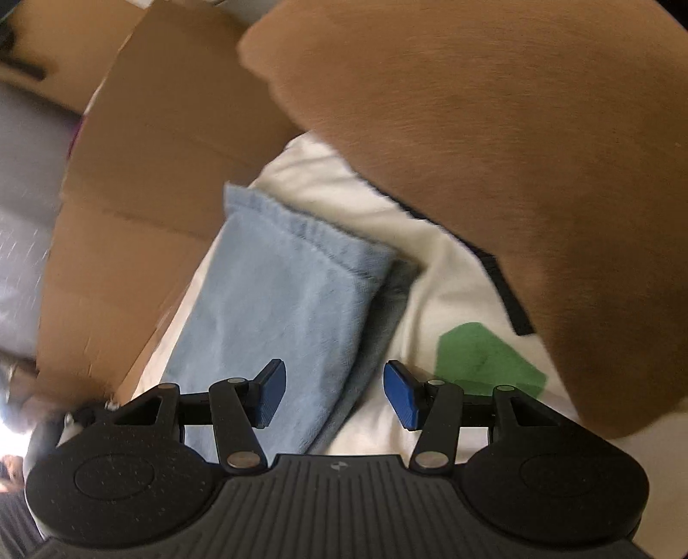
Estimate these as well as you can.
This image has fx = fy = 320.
In camera coordinates, point [428, 378] has a depth of 127 millimetres.
Checking point [397, 391] against point [286, 226], the farther from the camera turns out to be point [286, 226].
Along the camera's viewing axis, point [234, 304] is 253 millimetres out.
The distance between the lens and point [307, 349] is 169 millimetres.
The distance between the camera and point [385, 354] comes out to 146 millimetres.
Point [410, 229] appears at a camera distance of 157 millimetres.
